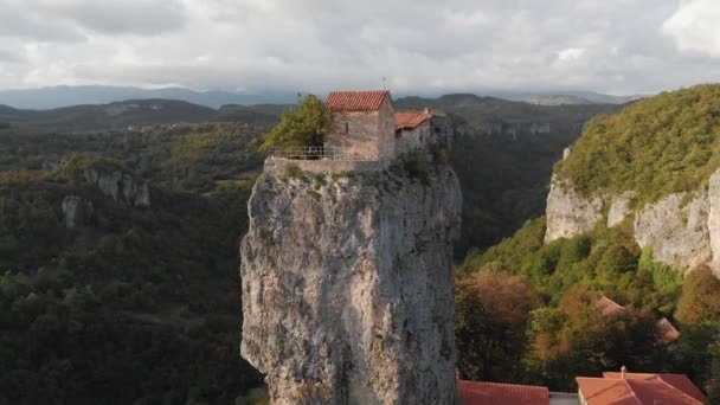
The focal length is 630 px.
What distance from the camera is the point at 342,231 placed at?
18.3m

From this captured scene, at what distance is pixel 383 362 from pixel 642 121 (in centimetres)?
4923

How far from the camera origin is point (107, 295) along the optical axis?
59938 millimetres

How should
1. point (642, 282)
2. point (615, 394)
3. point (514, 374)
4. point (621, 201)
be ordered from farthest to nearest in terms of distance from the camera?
point (621, 201) → point (642, 282) → point (514, 374) → point (615, 394)

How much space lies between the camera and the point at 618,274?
151ft

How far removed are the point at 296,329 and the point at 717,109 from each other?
48.8 meters

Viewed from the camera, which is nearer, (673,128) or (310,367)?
(310,367)

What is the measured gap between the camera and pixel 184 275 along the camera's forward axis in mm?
67812

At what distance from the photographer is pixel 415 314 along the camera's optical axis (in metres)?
19.3

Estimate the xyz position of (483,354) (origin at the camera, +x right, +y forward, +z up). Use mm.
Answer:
(7052, 35969, -8671)

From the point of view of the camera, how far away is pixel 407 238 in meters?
19.3

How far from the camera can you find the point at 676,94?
61562 mm

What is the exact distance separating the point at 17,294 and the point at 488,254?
1740 inches

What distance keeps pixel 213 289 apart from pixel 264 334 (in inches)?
2023

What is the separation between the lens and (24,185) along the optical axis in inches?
2611

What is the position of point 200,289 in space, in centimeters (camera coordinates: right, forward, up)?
(-1699, 6731, -928)

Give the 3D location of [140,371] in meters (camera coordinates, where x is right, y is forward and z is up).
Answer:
(-18.62, 53.50, -14.30)

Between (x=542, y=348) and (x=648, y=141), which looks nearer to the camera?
(x=542, y=348)

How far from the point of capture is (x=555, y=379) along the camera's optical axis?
3303 cm

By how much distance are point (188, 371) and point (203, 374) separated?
1305mm

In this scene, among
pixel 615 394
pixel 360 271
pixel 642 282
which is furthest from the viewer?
pixel 642 282

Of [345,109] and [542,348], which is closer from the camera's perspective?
[345,109]

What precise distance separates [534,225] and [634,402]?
1703 inches
